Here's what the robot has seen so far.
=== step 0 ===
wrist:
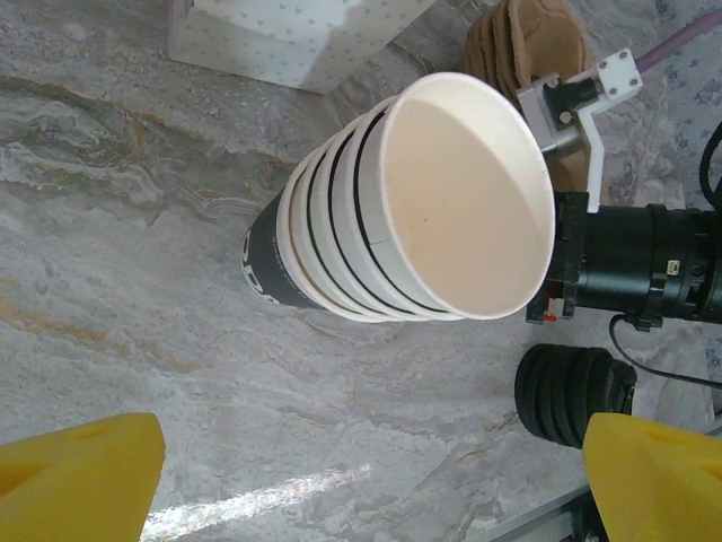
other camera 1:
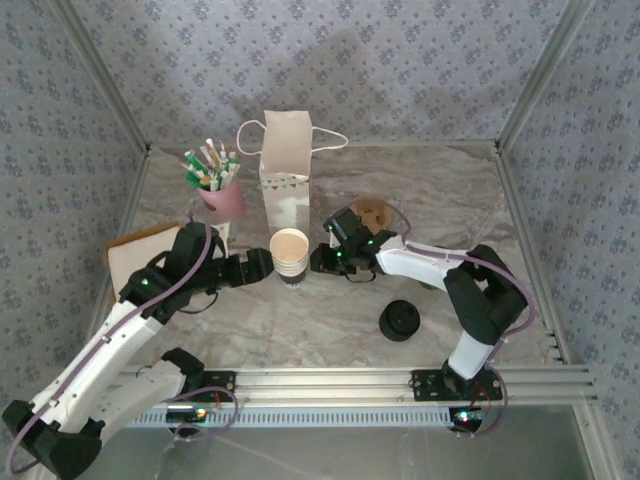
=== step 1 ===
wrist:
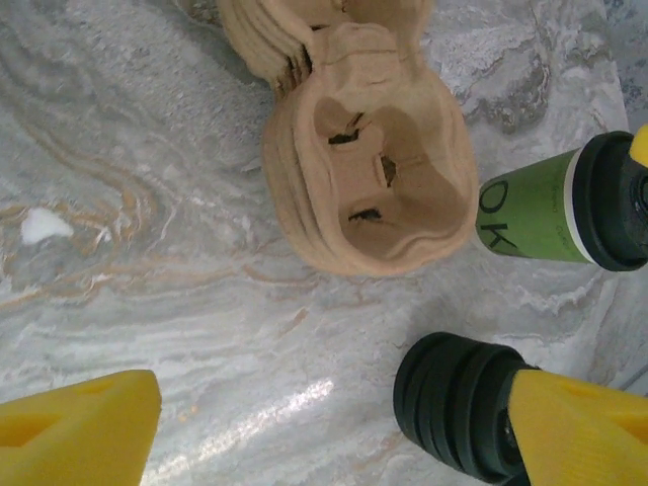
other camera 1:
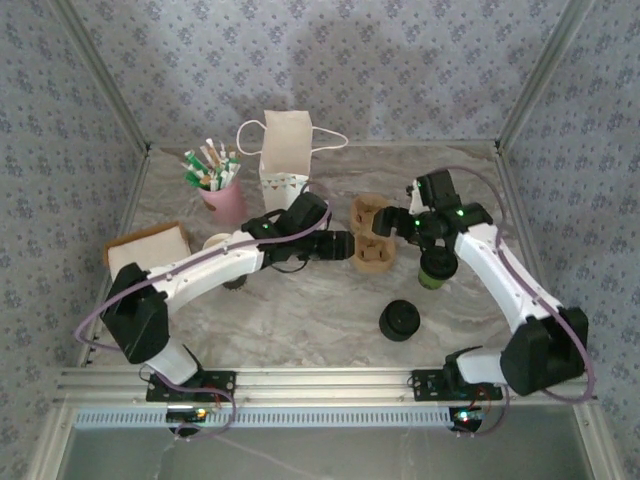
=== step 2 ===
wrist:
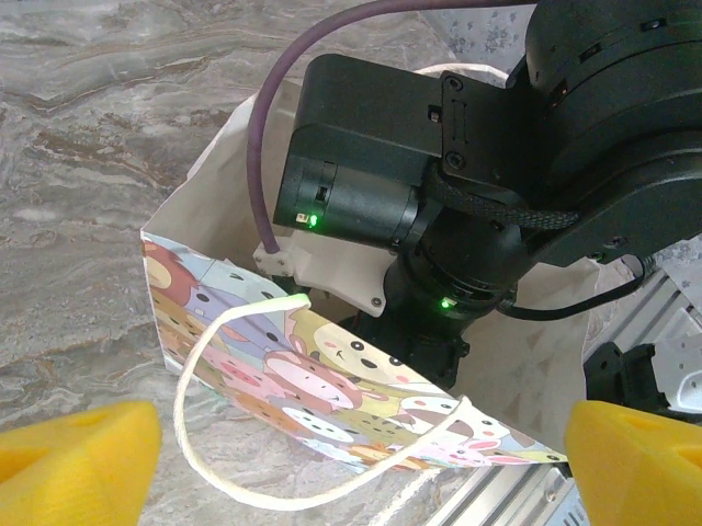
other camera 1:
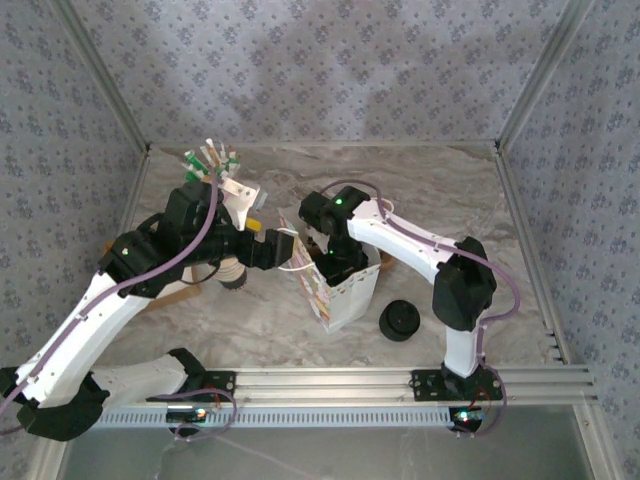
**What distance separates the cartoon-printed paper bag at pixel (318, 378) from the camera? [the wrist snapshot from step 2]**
Around 22.3cm.

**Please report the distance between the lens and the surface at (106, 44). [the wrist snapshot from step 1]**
Around 21.7cm.

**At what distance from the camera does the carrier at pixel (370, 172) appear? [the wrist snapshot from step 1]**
Around 24.1cm.

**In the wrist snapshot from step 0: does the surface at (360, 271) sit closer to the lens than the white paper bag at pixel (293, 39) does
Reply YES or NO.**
YES.

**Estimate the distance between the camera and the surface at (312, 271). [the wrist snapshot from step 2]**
Around 24.3cm.

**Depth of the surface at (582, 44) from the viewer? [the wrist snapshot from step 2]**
Around 12.0cm.

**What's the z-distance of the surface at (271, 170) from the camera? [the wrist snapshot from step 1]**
Around 20.2cm.

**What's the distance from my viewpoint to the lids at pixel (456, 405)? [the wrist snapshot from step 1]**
Around 25.0cm.

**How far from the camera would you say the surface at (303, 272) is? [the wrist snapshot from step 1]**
Around 26.6cm.

